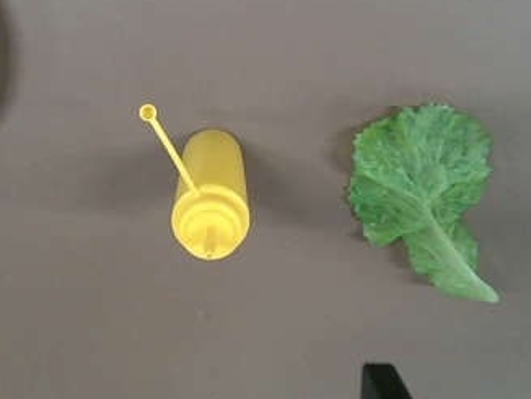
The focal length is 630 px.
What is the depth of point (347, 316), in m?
0.557
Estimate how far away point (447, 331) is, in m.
0.558
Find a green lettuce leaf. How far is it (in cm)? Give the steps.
Pixel: (421, 160)
Edge pixels: (416, 108), (424, 274)
Span in the image = sqrt((424 - 416)^2 + (274 - 108)^2) = 166 px
True span ≈ 13.8 cm
Depth = focal length * true span / span in the image = 630 * 13.8 / 166 = 52.4 cm
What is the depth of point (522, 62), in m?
0.489
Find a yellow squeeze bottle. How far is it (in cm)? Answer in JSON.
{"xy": [210, 206], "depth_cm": 37.4}
